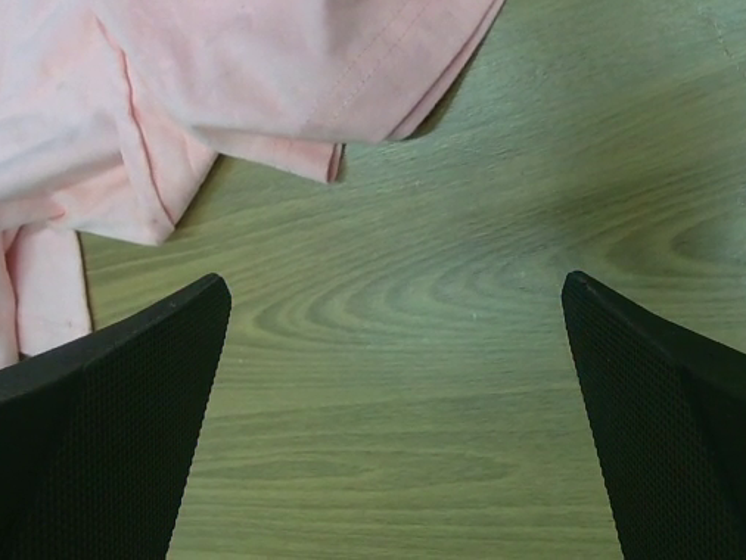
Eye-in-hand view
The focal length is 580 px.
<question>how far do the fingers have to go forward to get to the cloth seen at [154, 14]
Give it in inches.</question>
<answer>roughly 4.9 in</answer>
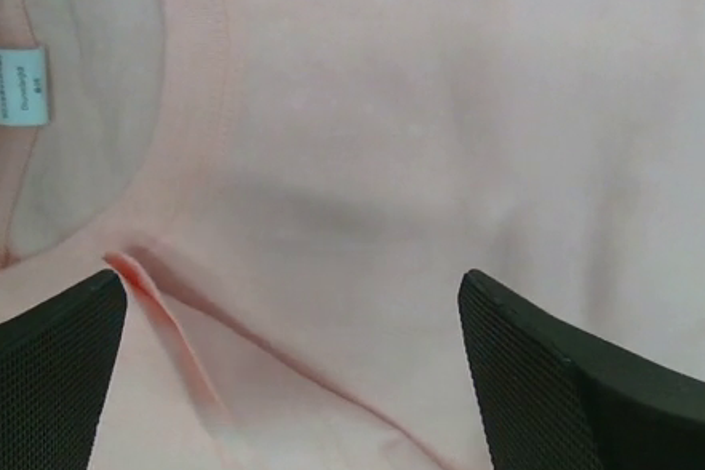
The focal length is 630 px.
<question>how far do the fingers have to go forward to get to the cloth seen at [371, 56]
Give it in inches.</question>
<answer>roughly 3.1 in</answer>
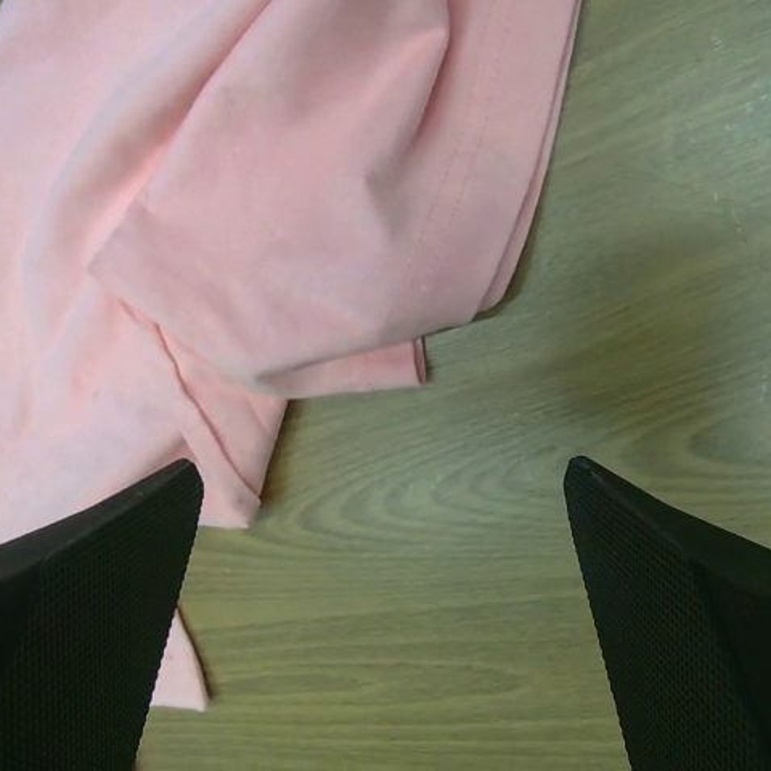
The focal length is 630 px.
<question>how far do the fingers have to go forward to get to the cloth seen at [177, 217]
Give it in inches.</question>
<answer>roughly 4.4 in</answer>
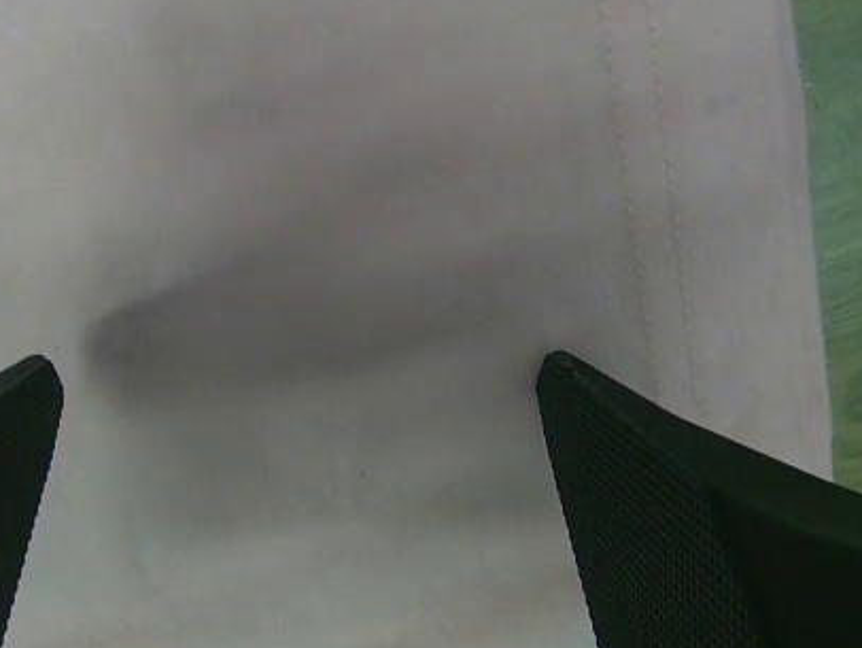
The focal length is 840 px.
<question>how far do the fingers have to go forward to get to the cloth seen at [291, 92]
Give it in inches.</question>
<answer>roughly 1.3 in</answer>
